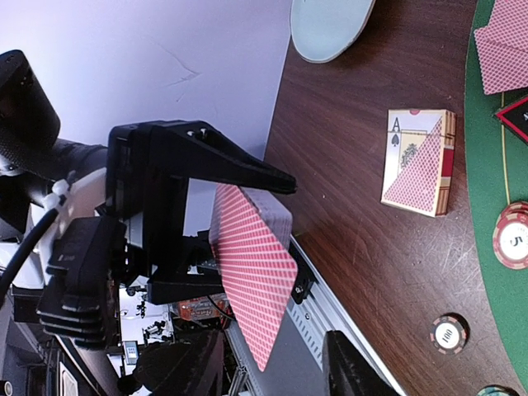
- Say whether the smaller chip at pixel x=450, y=330 is left of the gripper. Write 1 for yes and 0 for no.
= 0
- How far are you from the red-backed card at pixel x=257, y=267? Measure from the fingertips. Measure in centimeters. Digits only.
= 3.6
- Project the fingertip-to-smaller chip at pixel x=450, y=330 vector onto the approach axis: how long is it (centimeters)? Digits only.
= 6.8
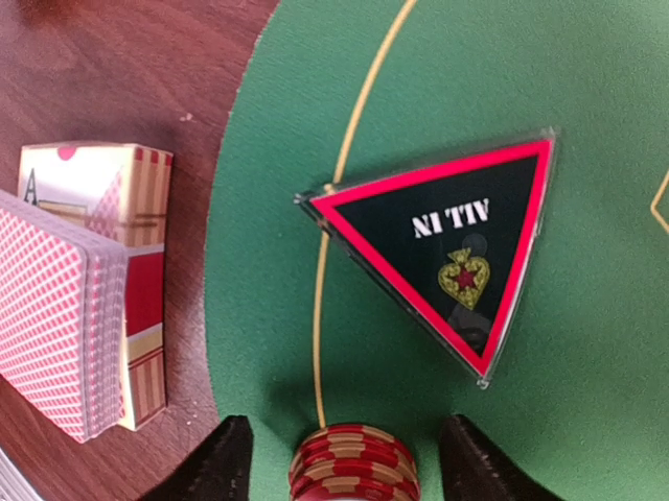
- Say whether the triangular marker at pixel x=442, y=232 is left of the gripper. Write 1 for yes and 0 for no.
= 0
- Project the fingertip-to-triangular marker at pixel x=442, y=232 vector onto the approach axis: how long is it (centimeters)? Digits only.
= 1.2
